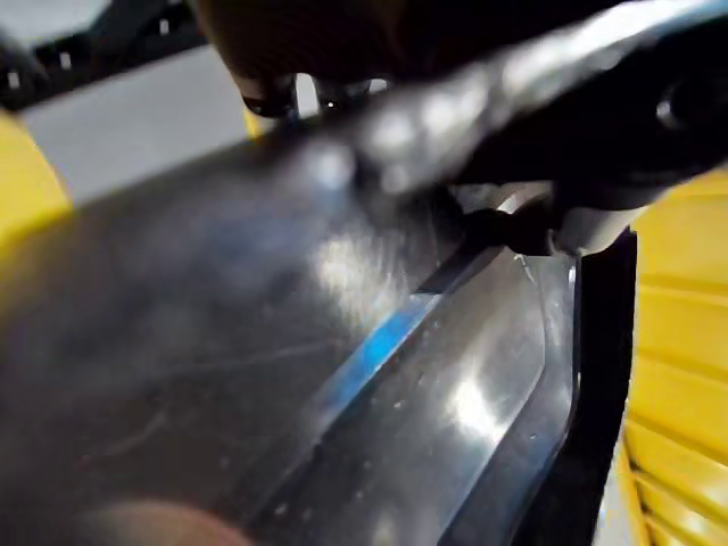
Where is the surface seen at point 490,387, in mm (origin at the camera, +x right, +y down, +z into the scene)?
(42, 33, 124)

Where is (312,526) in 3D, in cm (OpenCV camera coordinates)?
(-2.6, 10.3, 15.8)

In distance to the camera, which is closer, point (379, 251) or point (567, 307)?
point (379, 251)

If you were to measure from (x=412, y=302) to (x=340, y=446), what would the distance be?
0.060m

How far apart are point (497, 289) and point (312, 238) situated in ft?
0.183

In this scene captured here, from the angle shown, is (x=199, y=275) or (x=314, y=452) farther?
(x=314, y=452)

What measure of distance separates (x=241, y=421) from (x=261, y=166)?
107 mm

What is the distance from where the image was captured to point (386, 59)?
0.056 m

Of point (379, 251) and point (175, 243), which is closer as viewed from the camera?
point (175, 243)

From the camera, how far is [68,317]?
0.201 ft

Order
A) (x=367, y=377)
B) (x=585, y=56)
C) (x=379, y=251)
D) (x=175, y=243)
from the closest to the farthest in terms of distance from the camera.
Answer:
(x=585, y=56) < (x=175, y=243) < (x=379, y=251) < (x=367, y=377)

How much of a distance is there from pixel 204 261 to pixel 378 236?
0.130 feet

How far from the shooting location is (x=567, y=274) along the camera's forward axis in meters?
0.127

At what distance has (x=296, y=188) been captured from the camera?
7.6 centimetres

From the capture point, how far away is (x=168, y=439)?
129 millimetres

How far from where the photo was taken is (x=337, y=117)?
0.074m

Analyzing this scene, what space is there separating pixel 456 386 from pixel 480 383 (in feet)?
0.083

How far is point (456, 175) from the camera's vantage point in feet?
0.240

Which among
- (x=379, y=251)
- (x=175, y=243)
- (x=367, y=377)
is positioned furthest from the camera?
(x=367, y=377)

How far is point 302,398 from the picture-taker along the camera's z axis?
6.04 inches

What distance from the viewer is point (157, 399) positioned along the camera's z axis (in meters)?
0.124

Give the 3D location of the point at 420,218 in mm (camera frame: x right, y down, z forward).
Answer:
(13, -19, 93)

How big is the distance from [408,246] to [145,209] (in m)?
0.058
